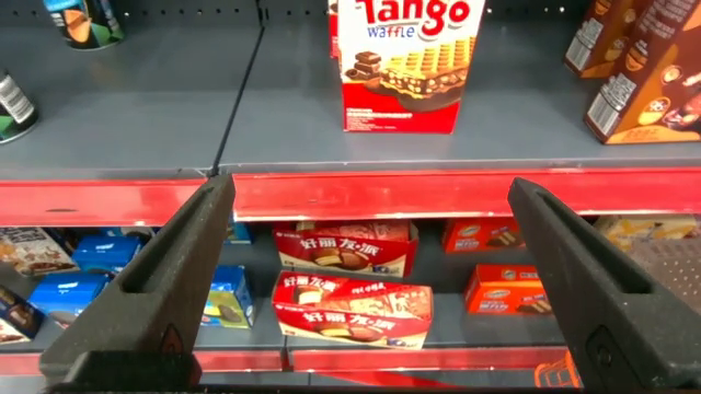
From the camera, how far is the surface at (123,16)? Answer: The depth is 48.0 cm.
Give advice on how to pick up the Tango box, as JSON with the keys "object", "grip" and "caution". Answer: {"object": "Tango box", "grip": "close the jaws gently on two opposite sides", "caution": "avoid squeezing hard, as the carton could crush"}
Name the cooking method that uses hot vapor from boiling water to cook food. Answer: Steaming
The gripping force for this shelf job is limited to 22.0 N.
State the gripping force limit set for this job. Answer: The gripping force limit is 22.0 N.
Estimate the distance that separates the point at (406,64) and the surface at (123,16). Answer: 43.5 cm or so.
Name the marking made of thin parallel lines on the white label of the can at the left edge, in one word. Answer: Barcode
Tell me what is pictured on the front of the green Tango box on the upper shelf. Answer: The Tango box is actually red and white, and its front shows waffles with chocolate.
